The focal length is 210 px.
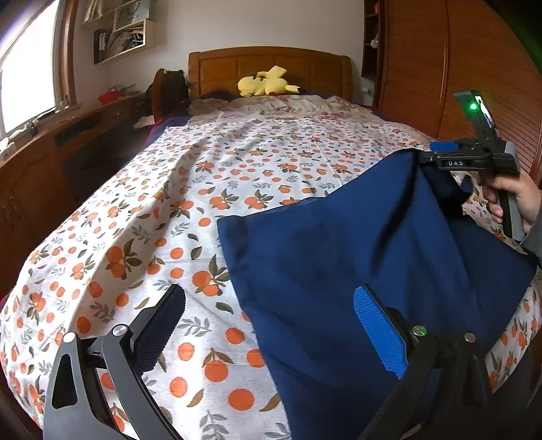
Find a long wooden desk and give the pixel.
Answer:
[51, 152]

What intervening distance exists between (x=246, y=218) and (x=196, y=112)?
1.199m

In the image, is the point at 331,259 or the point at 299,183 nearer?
the point at 331,259

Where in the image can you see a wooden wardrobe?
(423, 68)

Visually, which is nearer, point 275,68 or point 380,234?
point 380,234

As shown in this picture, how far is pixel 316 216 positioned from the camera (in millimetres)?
300

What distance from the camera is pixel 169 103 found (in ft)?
3.305

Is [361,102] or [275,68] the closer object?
[275,68]

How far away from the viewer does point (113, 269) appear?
8.38 inches

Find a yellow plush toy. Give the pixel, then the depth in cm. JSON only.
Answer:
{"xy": [264, 83], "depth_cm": 133.1}

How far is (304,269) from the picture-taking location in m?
0.229

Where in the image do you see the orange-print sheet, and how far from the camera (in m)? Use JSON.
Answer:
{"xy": [169, 203], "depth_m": 0.356}

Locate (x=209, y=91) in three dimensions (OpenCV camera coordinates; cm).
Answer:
(-49.2, -110.1, 137.7)

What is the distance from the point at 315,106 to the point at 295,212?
4.124ft

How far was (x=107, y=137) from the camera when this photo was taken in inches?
36.97

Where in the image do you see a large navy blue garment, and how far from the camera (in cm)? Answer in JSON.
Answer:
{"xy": [339, 244], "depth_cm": 26.1}

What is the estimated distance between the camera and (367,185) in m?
0.278

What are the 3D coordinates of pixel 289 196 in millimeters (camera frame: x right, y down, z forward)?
(35, -58, 387)

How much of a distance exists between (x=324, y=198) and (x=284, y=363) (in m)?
0.255

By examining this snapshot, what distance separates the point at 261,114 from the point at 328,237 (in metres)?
1.057

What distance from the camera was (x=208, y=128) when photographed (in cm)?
83.3

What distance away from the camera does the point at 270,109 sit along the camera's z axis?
1.199 metres
